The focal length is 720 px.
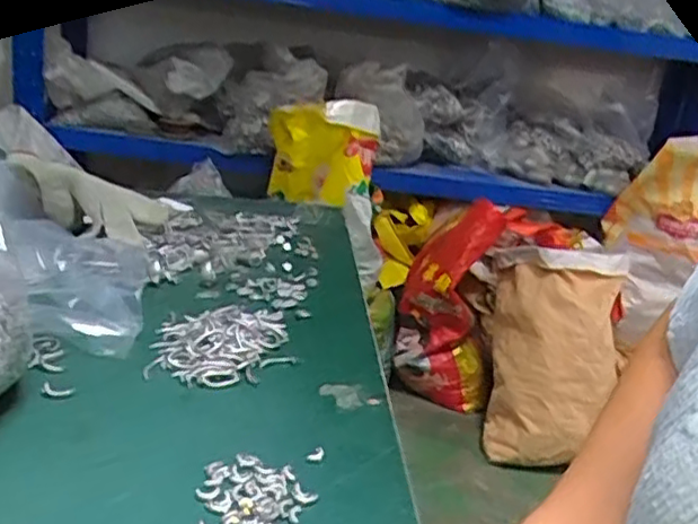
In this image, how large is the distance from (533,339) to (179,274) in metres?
1.21

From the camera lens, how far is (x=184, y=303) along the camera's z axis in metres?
0.66

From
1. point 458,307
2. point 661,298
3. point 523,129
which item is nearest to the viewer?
point 458,307

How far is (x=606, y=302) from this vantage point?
5.709 ft

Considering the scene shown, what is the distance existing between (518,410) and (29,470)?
1.45m

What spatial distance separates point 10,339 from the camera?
44.8 centimetres

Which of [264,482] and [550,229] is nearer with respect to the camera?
[264,482]

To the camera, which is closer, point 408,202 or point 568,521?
point 568,521

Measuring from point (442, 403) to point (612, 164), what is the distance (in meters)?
0.85

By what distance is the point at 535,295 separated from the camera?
5.688 feet

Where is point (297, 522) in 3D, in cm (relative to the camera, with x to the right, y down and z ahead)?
(-2.9, 14.8, 40.9)

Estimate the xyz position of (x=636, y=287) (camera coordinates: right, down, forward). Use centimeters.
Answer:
(78.9, 7.0, 197.8)

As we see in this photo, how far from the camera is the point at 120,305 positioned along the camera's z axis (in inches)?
23.86

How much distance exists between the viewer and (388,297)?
2.01m

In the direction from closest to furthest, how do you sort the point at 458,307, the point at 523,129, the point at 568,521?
the point at 568,521, the point at 458,307, the point at 523,129

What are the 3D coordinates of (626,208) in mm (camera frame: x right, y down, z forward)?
(777, -150, 2019)

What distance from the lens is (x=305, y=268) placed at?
759 millimetres

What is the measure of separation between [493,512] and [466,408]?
458 mm

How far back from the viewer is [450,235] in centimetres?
190.4

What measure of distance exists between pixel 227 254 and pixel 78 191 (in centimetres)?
16.9

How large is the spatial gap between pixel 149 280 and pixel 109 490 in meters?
0.29

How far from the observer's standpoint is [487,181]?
2.12 m

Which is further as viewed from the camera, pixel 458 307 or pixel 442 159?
pixel 442 159
